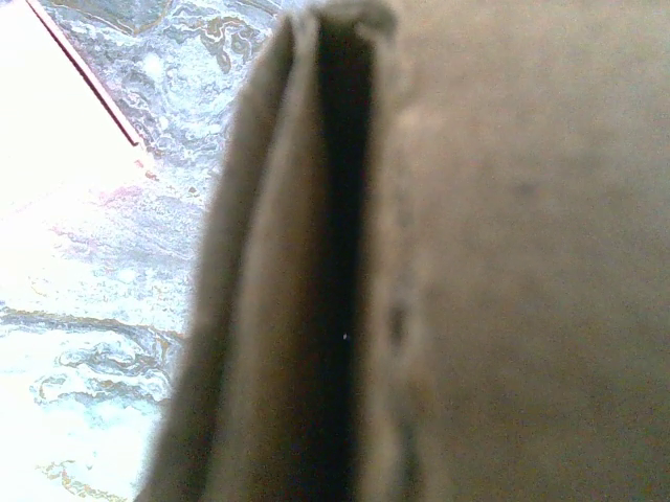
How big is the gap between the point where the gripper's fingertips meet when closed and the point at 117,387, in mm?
294

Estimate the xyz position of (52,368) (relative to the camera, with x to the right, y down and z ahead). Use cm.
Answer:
(-21.9, 8.9, 30.9)

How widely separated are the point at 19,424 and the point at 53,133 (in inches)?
8.52

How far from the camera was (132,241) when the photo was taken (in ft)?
1.065

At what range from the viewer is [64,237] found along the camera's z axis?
315 millimetres

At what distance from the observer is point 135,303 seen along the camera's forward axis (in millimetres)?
323

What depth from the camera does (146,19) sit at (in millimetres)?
334

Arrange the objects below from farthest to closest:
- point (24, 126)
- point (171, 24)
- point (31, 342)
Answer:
1. point (171, 24)
2. point (31, 342)
3. point (24, 126)

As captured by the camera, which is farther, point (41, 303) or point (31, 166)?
point (41, 303)

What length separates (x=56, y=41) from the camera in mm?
293

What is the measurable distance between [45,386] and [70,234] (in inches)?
4.59

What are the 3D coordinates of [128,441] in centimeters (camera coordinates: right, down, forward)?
(-16.6, 14.9, 31.8)

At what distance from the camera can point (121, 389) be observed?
31.8cm

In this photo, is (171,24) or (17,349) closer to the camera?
(17,349)

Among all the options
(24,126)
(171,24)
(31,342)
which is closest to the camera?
(24,126)

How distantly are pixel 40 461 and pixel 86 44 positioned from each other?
12.77 inches

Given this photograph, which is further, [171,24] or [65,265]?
[171,24]

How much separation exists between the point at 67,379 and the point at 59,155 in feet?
0.551

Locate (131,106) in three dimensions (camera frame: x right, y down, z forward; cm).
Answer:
(-16.8, -11.8, 32.9)

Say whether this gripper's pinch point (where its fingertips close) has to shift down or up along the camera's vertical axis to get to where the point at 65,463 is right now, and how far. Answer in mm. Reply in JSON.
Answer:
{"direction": "down", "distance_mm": 126}

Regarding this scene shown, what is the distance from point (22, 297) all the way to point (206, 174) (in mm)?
166

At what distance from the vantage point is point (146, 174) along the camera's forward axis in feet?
1.079

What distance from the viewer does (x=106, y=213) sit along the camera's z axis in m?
0.322

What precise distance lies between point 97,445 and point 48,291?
4.89 inches

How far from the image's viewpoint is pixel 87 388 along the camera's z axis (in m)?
0.313

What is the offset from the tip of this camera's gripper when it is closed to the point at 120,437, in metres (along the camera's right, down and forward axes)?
(-0.172, 0.110, 0.224)
